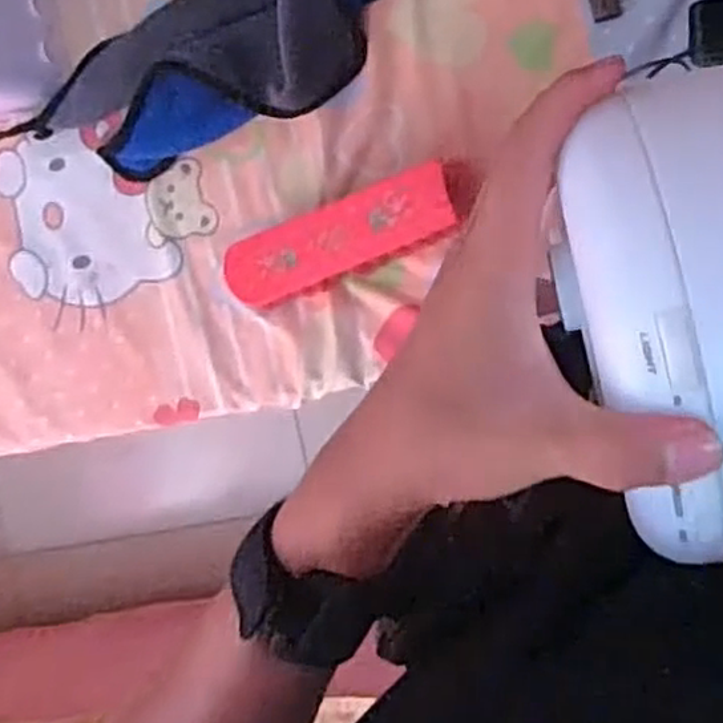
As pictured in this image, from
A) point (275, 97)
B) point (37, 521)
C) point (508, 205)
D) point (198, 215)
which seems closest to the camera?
point (508, 205)

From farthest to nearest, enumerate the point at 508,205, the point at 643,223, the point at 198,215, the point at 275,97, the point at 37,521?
the point at 37,521 → the point at 198,215 → the point at 275,97 → the point at 508,205 → the point at 643,223

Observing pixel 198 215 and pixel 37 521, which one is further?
pixel 37 521

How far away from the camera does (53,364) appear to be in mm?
814

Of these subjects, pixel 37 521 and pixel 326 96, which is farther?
pixel 37 521

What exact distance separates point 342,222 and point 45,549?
1817 mm

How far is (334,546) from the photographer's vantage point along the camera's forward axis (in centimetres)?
28.5

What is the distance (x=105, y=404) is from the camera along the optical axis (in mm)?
809

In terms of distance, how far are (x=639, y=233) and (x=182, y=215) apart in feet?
1.86

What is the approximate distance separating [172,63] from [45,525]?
1.72 metres

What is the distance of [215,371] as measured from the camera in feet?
2.49

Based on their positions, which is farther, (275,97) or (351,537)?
(275,97)

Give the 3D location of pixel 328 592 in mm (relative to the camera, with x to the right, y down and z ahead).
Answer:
(-8, 71, 304)

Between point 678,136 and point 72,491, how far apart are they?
213.6 centimetres

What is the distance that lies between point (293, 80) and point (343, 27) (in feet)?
0.19

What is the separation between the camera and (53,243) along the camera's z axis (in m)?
0.79

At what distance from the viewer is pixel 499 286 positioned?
0.26m

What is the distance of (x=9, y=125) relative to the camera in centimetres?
73.8

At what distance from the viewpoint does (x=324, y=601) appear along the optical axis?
0.31 meters

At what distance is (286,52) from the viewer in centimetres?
63.6

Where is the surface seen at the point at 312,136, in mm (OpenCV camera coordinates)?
(-37, -181, 676)

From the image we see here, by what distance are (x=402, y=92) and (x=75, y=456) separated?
1719 mm

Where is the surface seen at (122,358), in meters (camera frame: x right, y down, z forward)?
(-0.198, -0.011, 0.795)
